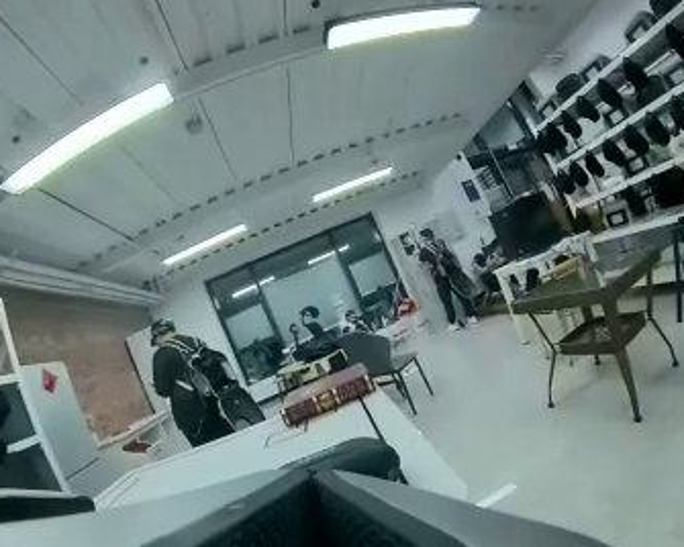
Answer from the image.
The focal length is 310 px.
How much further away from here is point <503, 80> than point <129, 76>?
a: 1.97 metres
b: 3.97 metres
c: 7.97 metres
a: 1.97 metres
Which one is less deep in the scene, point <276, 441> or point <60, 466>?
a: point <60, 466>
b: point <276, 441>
b: point <276, 441>
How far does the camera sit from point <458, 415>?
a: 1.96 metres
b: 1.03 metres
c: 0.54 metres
a: 1.96 metres
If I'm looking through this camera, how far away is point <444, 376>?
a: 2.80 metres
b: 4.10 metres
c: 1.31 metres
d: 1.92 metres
a: 2.80 metres
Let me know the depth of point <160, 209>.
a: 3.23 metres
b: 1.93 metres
a: 3.23 metres
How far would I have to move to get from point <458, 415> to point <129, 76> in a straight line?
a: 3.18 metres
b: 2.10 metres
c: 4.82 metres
a: 3.18 metres
